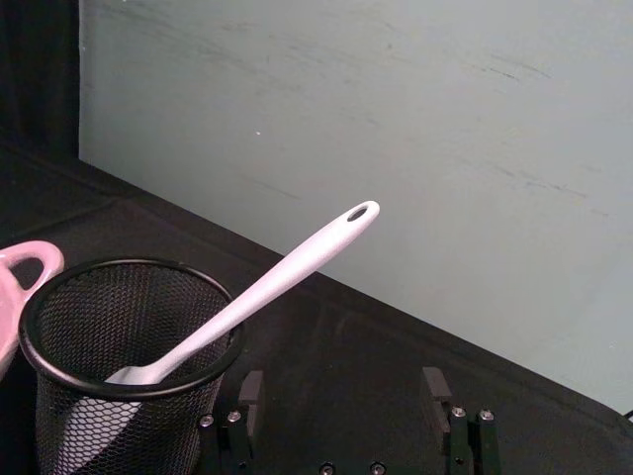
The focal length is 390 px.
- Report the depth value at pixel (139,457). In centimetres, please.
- In this image, the depth of pixel (139,457) is roughly 15.8 centimetres.
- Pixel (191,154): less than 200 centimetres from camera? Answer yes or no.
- Yes.
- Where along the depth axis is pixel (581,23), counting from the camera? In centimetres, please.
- The distance between the lens and pixel (581,23) is 53.2 centimetres.
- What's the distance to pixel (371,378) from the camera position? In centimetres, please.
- In this image, the depth of pixel (371,378) is roughly 33.0 centimetres.
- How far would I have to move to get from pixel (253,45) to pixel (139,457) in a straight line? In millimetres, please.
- Measured point to point, pixel (253,45) and pixel (139,457) are 671 millimetres apart.
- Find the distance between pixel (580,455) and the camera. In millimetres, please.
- Along the camera's viewing axis, pixel (580,455) is 324 millimetres out.
